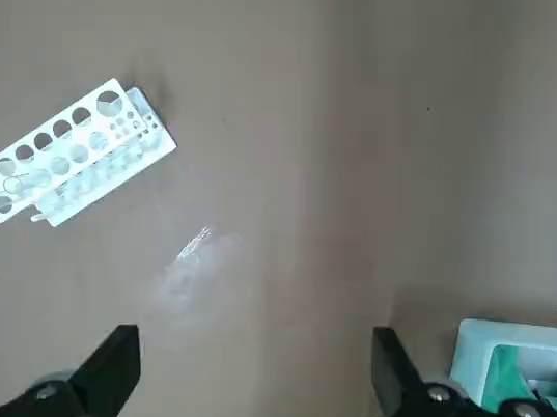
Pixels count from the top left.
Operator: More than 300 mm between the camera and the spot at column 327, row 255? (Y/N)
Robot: Y.
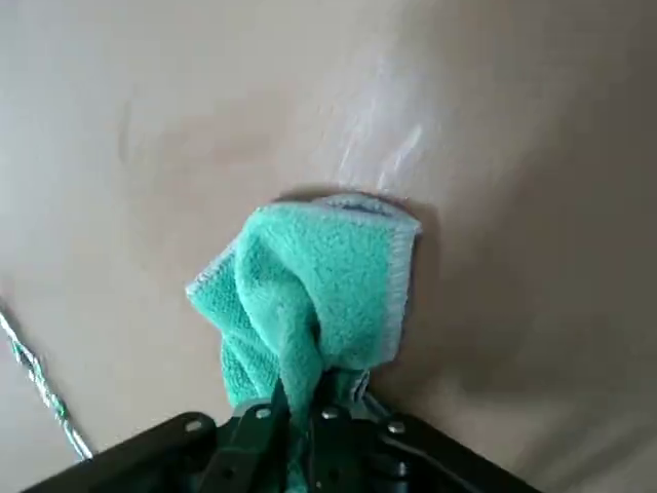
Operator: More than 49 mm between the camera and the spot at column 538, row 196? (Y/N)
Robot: Y.
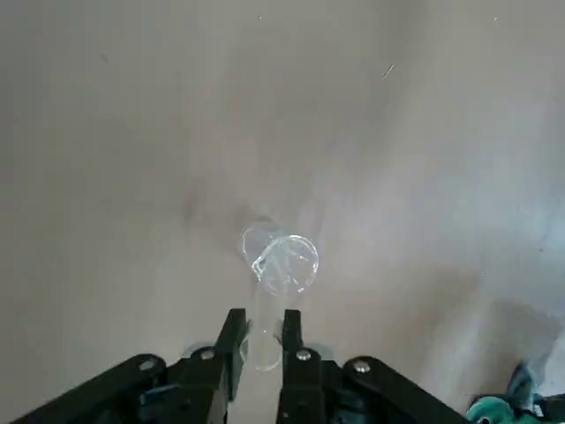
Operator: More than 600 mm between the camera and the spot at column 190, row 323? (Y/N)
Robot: N.
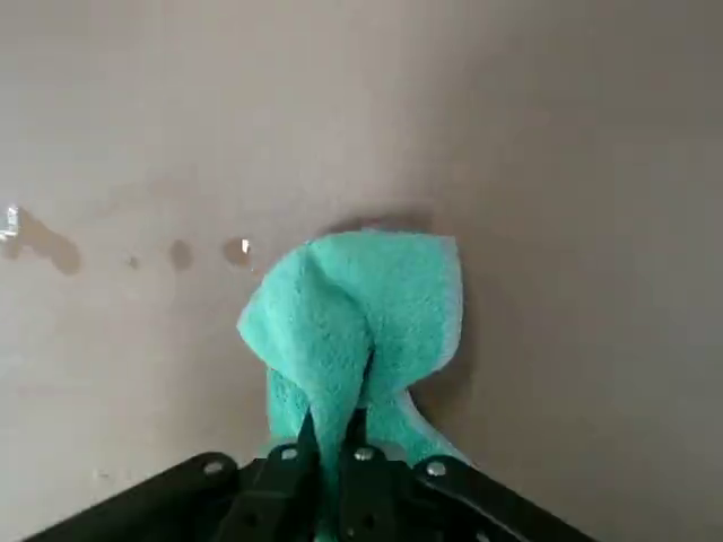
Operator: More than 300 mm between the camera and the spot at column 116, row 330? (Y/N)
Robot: N.
